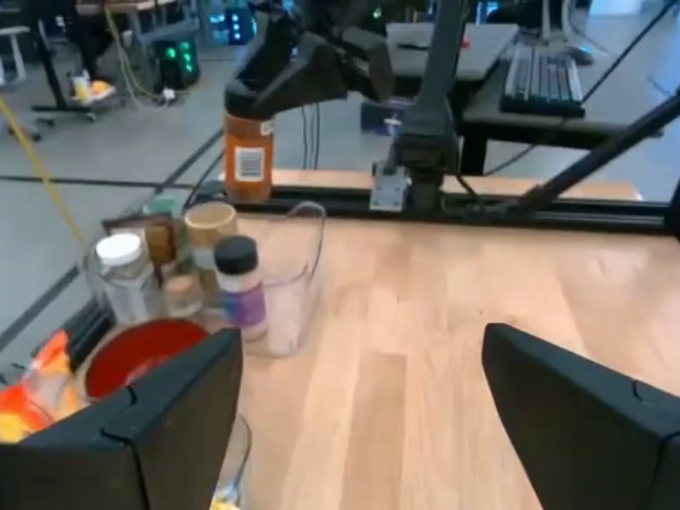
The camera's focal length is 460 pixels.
Can you tell how far point 106,67 is from the camera?
417 cm
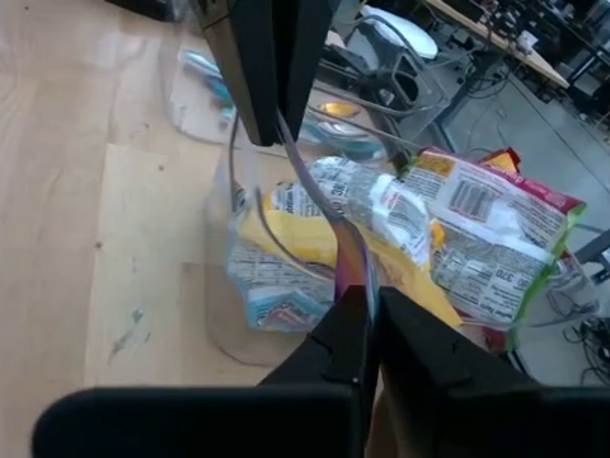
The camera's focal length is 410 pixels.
Can you tell how far point 50,342 is from the camera?
20 cm
